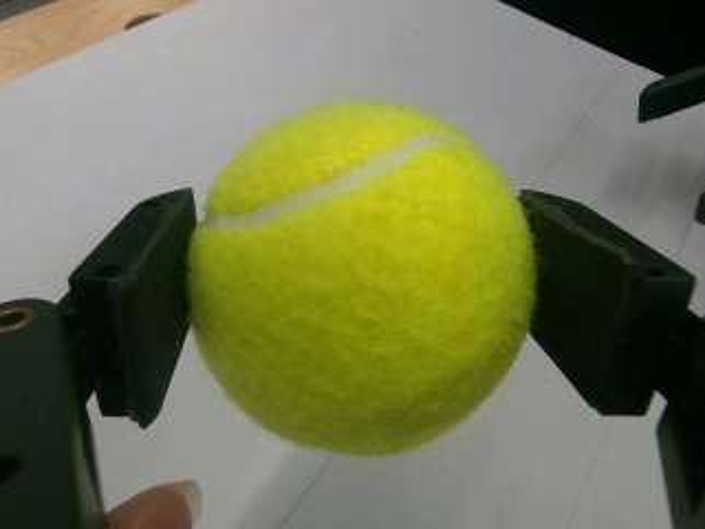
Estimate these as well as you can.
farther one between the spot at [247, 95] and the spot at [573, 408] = spot at [247, 95]
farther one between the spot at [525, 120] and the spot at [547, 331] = spot at [525, 120]
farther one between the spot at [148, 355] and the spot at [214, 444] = spot at [214, 444]
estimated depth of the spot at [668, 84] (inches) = 12
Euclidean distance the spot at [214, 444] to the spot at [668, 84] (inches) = 13
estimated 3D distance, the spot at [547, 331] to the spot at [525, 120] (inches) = 12
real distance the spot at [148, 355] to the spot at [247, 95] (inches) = 11
